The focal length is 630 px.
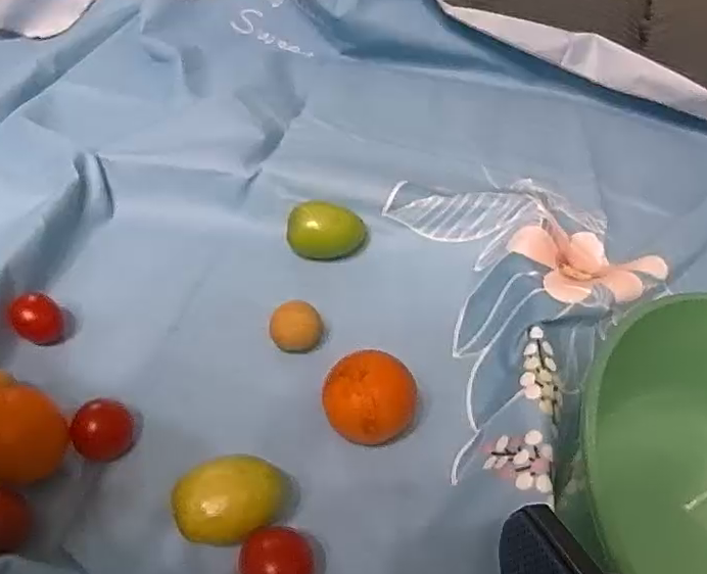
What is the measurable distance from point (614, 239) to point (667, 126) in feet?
0.807

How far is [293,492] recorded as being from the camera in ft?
0.849

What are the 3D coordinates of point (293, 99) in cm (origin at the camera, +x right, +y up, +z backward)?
(-4.5, 15.2, -49.4)

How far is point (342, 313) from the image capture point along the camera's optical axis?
0.341 metres

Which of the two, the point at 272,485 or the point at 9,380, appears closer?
the point at 272,485

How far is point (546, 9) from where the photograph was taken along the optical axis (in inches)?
22.54

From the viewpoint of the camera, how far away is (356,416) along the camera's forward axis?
0.266 metres

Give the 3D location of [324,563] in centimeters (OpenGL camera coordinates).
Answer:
(-0.9, -11.0, -23.5)

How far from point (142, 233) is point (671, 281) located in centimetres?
33.7

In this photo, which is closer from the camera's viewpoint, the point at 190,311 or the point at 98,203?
the point at 190,311

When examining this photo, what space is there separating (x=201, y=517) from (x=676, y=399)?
0.792 ft

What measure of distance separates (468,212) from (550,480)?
18.4cm

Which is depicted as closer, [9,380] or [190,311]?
[9,380]

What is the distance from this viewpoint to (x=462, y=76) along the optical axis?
0.591 metres

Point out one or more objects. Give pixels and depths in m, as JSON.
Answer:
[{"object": "fruits", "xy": [227, 499], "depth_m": 0.222}]

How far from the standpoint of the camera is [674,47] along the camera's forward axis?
1.847 feet

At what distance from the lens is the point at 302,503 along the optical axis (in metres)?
0.256

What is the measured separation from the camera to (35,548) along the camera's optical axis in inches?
8.55
